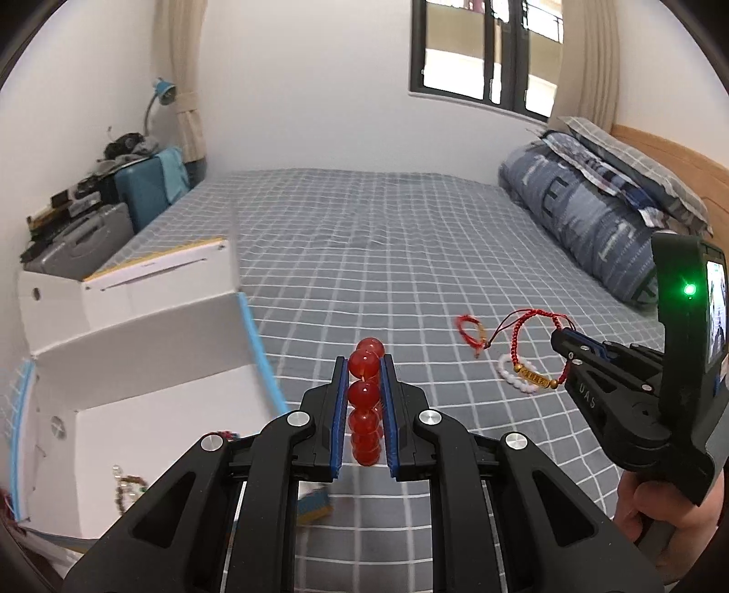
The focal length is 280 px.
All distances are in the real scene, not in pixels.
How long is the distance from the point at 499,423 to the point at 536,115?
56.10 inches

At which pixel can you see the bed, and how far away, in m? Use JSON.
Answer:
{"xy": [365, 236], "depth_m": 0.736}

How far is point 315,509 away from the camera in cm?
17.5

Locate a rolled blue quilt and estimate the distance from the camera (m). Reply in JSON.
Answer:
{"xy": [588, 214], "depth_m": 0.610}

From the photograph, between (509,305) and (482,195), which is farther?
(482,195)

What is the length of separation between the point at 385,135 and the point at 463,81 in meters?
0.504

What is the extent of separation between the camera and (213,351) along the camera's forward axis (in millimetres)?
312

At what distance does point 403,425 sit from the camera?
0.240 ft

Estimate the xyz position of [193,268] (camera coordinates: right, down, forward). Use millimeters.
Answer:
(-317, -59, 457)

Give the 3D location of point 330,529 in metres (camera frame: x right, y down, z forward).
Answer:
(-0.030, 0.214, 0.196)

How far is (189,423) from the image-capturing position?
10.52 inches

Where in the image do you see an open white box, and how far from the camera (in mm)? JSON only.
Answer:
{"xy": [137, 346], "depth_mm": 249}

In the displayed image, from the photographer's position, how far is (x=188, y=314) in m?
0.270

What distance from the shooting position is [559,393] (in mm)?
323

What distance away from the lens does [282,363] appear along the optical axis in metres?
0.362

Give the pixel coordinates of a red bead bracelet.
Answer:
[365, 401]

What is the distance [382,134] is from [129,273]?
1.066 metres

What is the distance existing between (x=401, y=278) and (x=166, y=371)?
0.454 m

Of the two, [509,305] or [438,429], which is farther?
[509,305]

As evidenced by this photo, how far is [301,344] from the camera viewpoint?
1.295 ft

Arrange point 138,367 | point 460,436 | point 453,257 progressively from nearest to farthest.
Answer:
point 460,436 < point 138,367 < point 453,257

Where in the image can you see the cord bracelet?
[528, 346]
